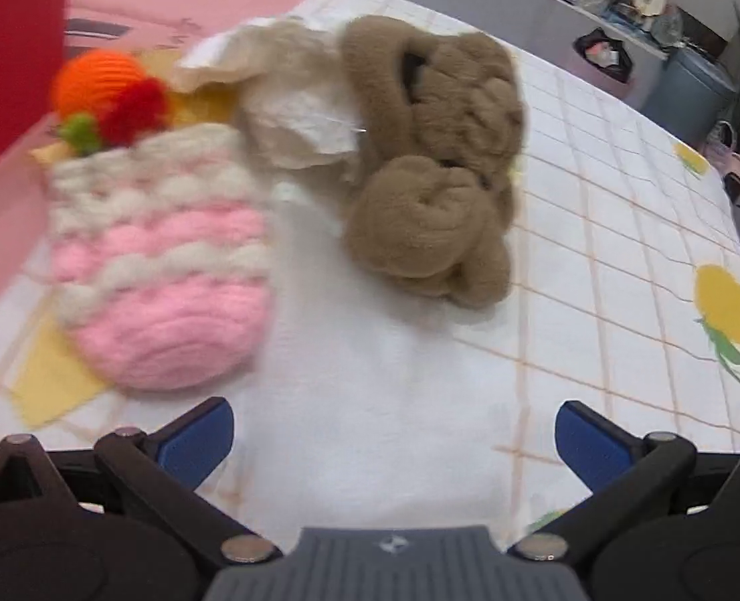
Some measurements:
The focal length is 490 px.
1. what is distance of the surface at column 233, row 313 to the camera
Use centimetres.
Looks like 16.2 cm.
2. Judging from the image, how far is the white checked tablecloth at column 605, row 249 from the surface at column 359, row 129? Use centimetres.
They're about 18.6 cm apart.
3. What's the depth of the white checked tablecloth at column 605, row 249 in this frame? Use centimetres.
It's 29.6 cm away.
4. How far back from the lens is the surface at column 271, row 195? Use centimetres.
I'd estimate 23.6 cm.
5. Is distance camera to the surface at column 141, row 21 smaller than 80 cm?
yep
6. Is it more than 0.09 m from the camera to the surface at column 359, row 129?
yep
